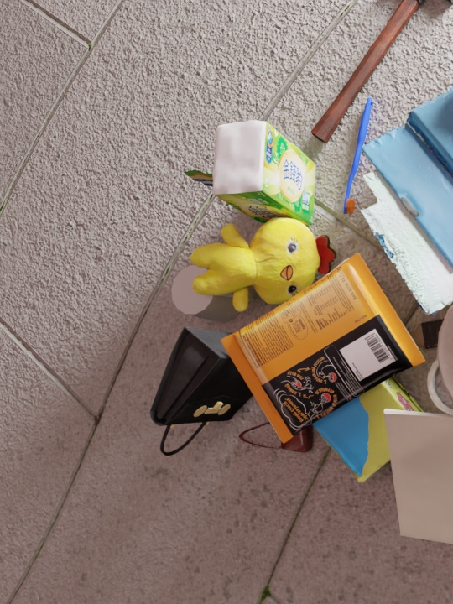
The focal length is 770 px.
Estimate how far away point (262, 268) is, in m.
1.075
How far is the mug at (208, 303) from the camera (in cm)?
117.4
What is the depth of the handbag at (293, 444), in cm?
114.2
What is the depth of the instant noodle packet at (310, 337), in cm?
99.6
